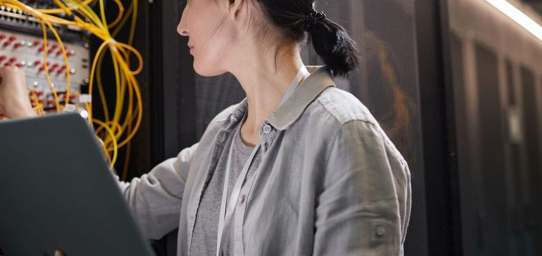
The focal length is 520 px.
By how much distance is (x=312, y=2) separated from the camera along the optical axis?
1178 millimetres

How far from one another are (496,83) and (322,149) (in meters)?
7.64

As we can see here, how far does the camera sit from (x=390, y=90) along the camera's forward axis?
148 centimetres

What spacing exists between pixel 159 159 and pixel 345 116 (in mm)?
797

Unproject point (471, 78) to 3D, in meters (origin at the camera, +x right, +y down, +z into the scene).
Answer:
(2.78, -0.70, 7.45)

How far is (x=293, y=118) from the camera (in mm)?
1044

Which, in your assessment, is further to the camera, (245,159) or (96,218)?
(245,159)

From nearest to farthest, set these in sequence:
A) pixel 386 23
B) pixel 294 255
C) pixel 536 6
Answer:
1. pixel 294 255
2. pixel 386 23
3. pixel 536 6

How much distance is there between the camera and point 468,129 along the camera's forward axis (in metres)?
7.85

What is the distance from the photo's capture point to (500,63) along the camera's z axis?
8.01 m

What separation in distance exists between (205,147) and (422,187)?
63 centimetres

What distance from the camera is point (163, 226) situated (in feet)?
4.73

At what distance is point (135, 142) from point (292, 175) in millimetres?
796

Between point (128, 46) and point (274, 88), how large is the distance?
27.5 inches

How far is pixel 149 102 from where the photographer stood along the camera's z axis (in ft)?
5.33

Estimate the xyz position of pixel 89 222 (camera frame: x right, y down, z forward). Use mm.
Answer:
(-270, 141, 766)

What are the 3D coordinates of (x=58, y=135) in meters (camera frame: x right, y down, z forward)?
(-0.31, 0.01, 0.74)

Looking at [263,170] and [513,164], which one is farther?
[513,164]

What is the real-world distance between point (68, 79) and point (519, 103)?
26.1ft

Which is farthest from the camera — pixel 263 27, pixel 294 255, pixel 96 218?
pixel 263 27

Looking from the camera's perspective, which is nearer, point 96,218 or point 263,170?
point 96,218

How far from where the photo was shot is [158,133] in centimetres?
160

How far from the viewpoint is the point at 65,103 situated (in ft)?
5.18
